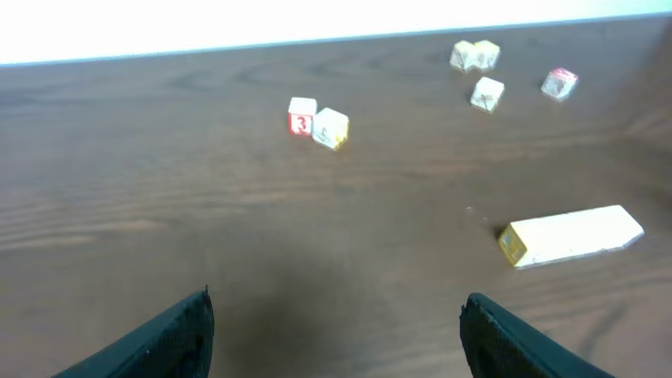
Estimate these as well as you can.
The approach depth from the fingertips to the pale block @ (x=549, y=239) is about 17.0 centimetres.
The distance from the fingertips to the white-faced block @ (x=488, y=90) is 43.6 centimetres.
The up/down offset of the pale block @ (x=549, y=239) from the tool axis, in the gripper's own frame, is 9.3 centimetres down.
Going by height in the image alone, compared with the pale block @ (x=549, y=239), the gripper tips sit lower.
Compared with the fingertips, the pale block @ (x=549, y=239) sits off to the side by 18.0 centimetres right.
